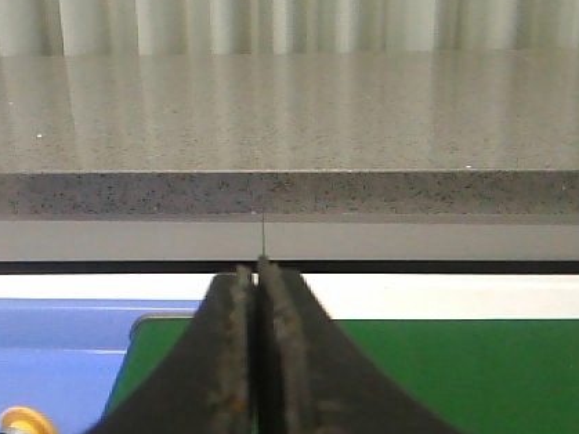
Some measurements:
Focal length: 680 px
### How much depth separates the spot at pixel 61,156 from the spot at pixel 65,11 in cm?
48.4

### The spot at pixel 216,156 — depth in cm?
60.7

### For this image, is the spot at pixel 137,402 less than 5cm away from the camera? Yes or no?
no

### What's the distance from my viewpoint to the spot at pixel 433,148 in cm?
62.2

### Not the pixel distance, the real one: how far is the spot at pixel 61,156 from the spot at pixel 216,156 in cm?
14.4

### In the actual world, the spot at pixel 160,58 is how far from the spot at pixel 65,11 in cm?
17.8

